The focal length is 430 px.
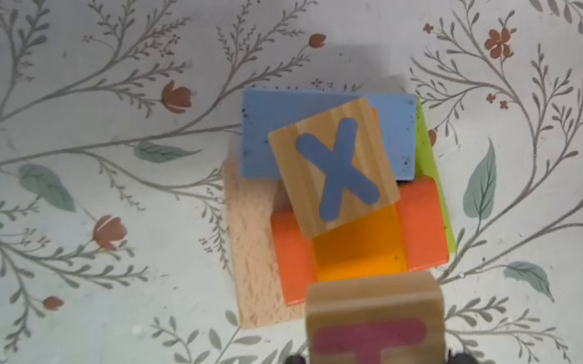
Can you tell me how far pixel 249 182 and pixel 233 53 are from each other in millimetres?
49

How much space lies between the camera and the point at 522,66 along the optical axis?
0.573 ft

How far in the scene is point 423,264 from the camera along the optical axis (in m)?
0.155

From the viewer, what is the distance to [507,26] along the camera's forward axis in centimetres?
17.3

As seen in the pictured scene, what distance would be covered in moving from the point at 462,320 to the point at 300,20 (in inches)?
5.50

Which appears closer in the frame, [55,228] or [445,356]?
[445,356]

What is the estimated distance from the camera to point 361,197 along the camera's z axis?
0.399 feet

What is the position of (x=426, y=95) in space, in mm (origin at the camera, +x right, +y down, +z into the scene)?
(58, -35, 178)

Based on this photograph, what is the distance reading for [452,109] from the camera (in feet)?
0.583

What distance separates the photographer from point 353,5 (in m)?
0.175

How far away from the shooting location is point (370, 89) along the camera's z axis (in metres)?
0.178

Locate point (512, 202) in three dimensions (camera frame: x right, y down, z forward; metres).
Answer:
(0.099, 0.009, 0.181)

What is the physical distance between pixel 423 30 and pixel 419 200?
0.235 ft

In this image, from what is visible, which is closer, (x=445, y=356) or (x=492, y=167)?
(x=445, y=356)

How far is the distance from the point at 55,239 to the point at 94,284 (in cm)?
2.1

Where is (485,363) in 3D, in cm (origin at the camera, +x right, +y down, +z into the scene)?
(8.7, 7.5, 18.9)

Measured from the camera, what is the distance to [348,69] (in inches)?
6.98

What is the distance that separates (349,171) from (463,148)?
8.3cm

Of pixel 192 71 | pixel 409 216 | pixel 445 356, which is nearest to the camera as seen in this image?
pixel 445 356

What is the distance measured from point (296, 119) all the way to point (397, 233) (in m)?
0.049

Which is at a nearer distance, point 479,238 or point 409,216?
point 409,216

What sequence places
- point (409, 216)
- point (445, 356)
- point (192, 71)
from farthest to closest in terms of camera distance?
point (192, 71)
point (409, 216)
point (445, 356)

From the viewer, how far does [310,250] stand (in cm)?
15.2
